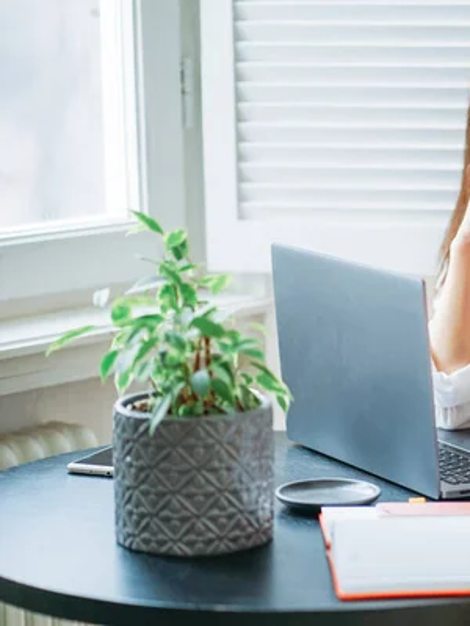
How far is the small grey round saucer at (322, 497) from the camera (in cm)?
228.5
